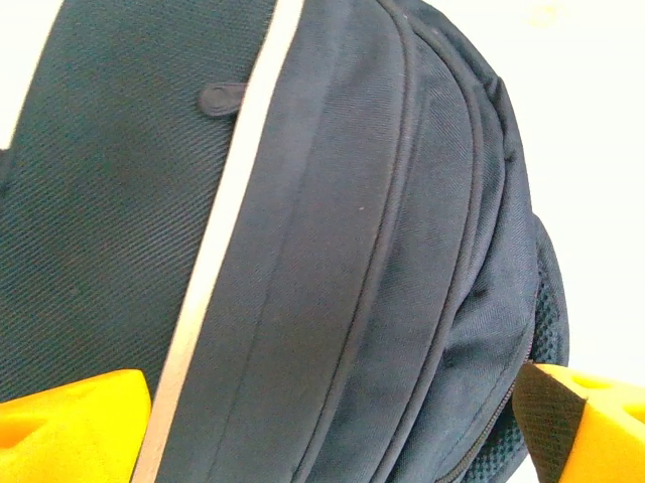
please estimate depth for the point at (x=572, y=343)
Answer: approx. 22.7 cm
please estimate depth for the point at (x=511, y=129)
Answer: approx. 17.9 cm
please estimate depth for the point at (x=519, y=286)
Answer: approx. 17.1 cm
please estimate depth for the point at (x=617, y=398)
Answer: approx. 7.2 cm
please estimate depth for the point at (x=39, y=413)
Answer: approx. 7.0 cm
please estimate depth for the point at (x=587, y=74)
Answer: approx. 23.4 cm
